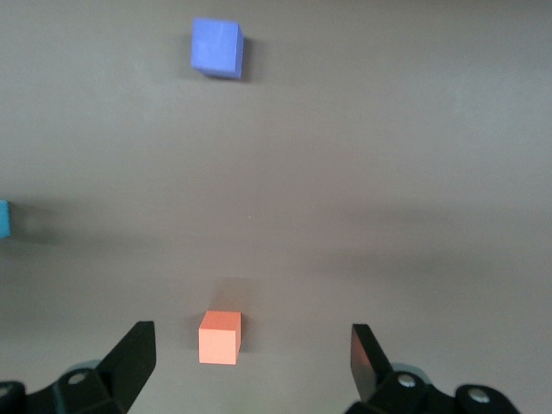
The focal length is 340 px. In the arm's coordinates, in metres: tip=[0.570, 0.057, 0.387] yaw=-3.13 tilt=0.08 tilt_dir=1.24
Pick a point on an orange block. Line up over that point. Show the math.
Orange block: at (221, 327)
Going straight down, the gripper lands at: (275, 198)
Offset right in the image ≈ -0.091 m
Offset up in the image ≈ -0.205 m
Image right, in the arm's axes = (cos(yaw), sin(yaw)) = (cos(-3.13), sin(-3.13)) = (-1.000, -0.012)
Image up, in the arm's axes = (-sin(yaw), cos(yaw)) = (0.012, -1.000)
Move = offset right * image right + offset up * image up = -0.091 * (-1.000, -0.012) + (-0.205) * (0.012, -1.000) = (0.089, 0.206) m
Goal = tip + move = (0.570, 0.057) + (0.089, 0.206) = (0.659, 0.263) m
Length of the move = sqrt(0.089^2 + 0.206^2) = 0.224 m
Lined up before moving (within 0.02 m)? 0.224 >= 0.02, so no
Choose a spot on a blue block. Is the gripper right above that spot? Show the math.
Blue block: at (217, 39)
Going straight down, the gripper lands at: (275, 198)
Offset right in the image ≈ -0.071 m
Offset up in the image ≈ 0.226 m
Image right, in the arm's axes = (cos(yaw), sin(yaw)) = (cos(-3.13), sin(-3.13)) = (-1.000, -0.012)
Image up, in the arm's axes = (-sin(yaw), cos(yaw)) = (0.012, -1.000)
Move = offset right * image right + offset up * image up = -0.071 * (-1.000, -0.012) + 0.226 * (0.012, -1.000) = (0.074, -0.225) m
Goal = tip + move = (0.570, 0.057) + (0.074, -0.225) = (0.644, -0.168) m
Length of the move = sqrt(0.074^2 + (-0.225)^2) = 0.237 m
Lined up (within 0.02 m)? 0.237 >= 0.02, so no
